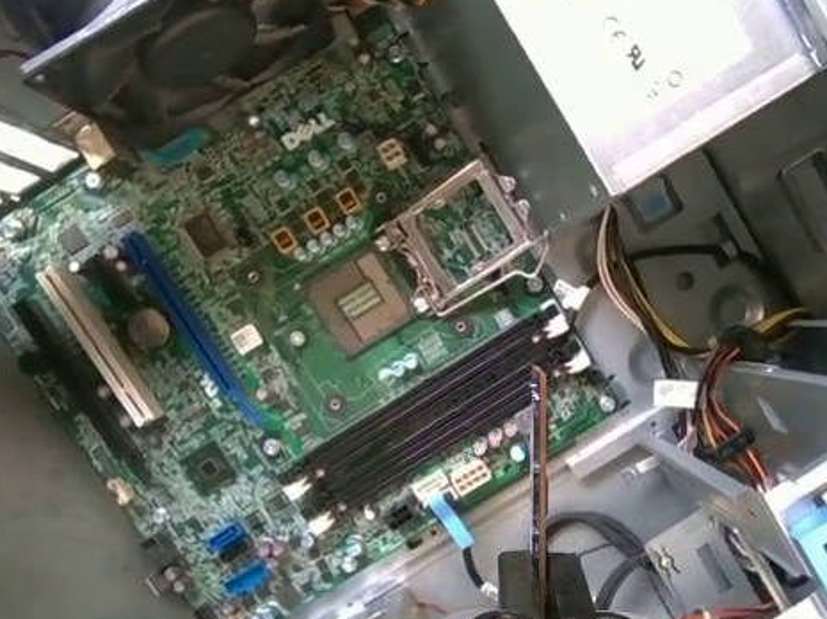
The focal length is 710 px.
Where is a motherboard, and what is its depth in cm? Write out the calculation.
Position in the image: (285, 322)
Opposite edges: (89, 456), (509, 195)
Apparent size = sqrt((509 - 89)^2 + (456 - 195)^2) = 494 px
Actual size: about 24.5 cm
Distance = focal length * actual size / apparent size = 710 * 24.5 / 494 = 35.2 cm
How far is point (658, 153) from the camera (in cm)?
21.4
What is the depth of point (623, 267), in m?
0.355
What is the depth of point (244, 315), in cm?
35.0
